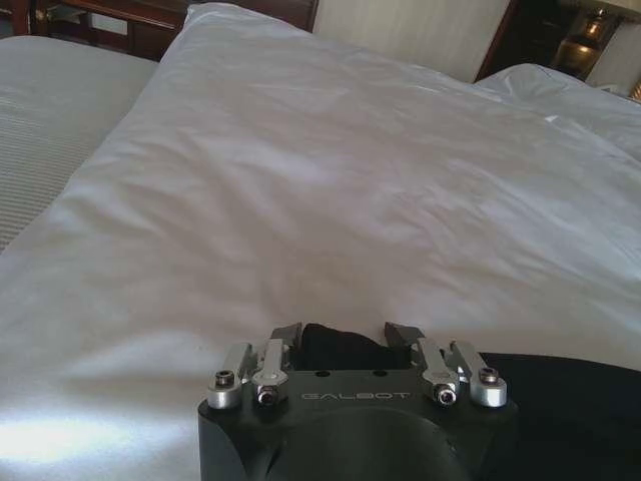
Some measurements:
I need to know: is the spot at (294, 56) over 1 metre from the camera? no
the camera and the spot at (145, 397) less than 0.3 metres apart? yes
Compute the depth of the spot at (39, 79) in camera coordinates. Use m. 0.850 metres
